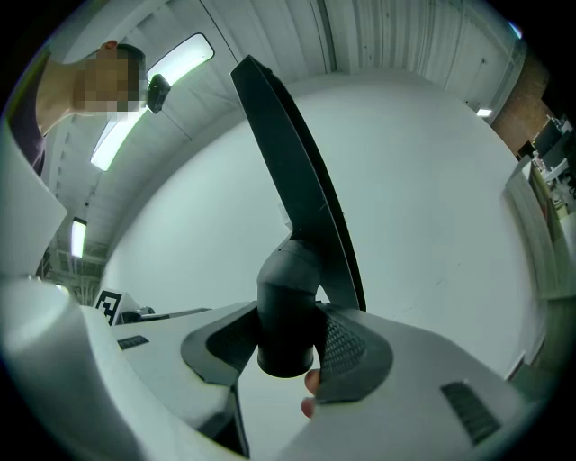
the spot at (223, 172) camera distance: 64.7 centimetres.
the spot at (180, 282) depth estimate: 53.7 centimetres.
closer: the spot at (223, 146) or the spot at (175, 254): The spot at (175, 254).
distance camera to the spot at (351, 236): 38.6 centimetres.
the spot at (260, 170) depth: 56.7 centimetres.
